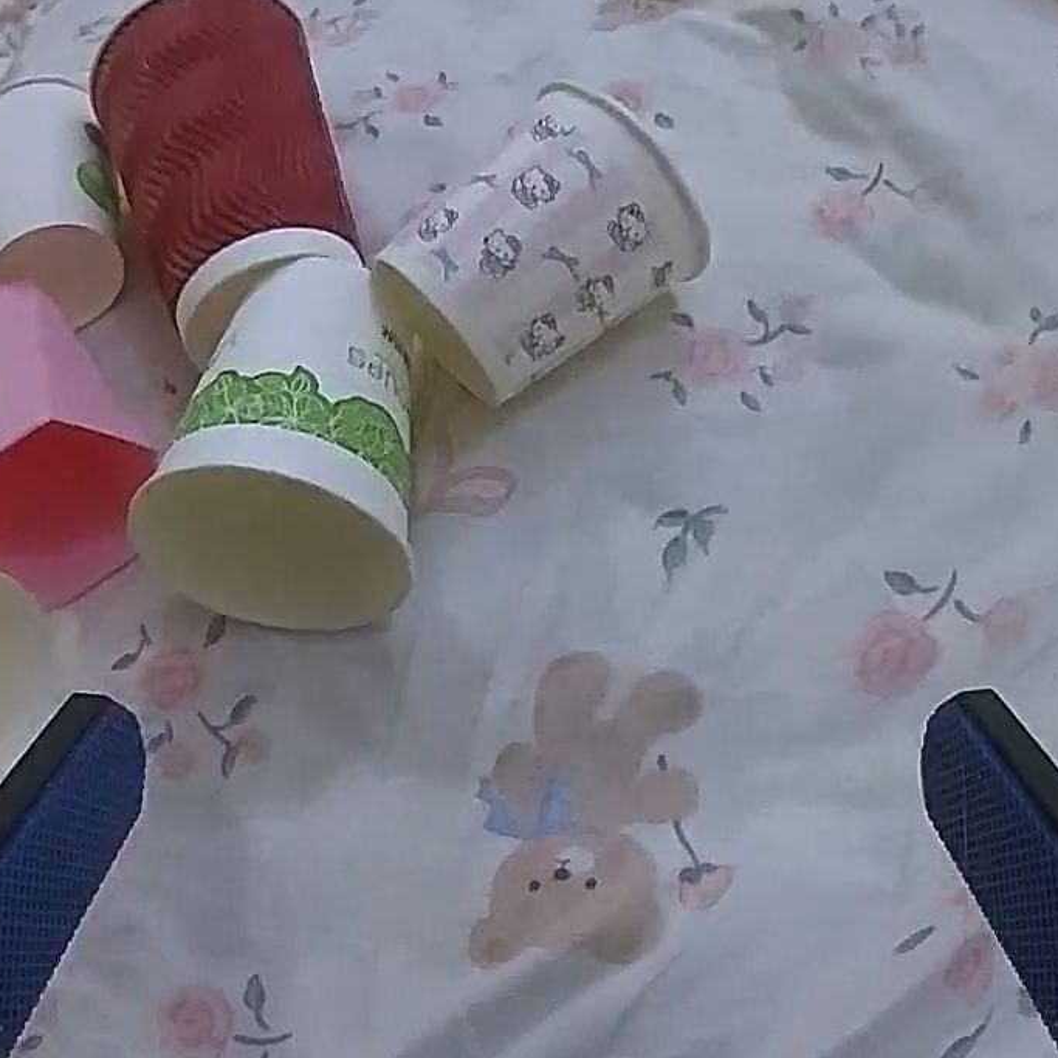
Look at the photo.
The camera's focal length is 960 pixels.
Query: Suppose the image is mirrored so that its left and right trade places. Is the patterned cup near (273, 508) then on the left or right side?
Result: right
Query: Told to pick the object farther left in the photo, which should the robot choose: the patterned cup near (273, 508) or the white cup near (583, 214)?
Result: the patterned cup
Query: If each object's y is its pixel distance from the top edge of the image, which is farther from zero, the patterned cup near (273, 508) or the white cup near (583, 214)?
Result: the patterned cup
Query: Reading the image from its top edge downward, does the patterned cup near (273, 508) come before the red ribbed cup near (203, 96)?
Result: no
Query: Reading across the image the way English is read, which one comes earlier, the red ribbed cup near (203, 96) or the white cup near (583, 214)?
Result: the red ribbed cup
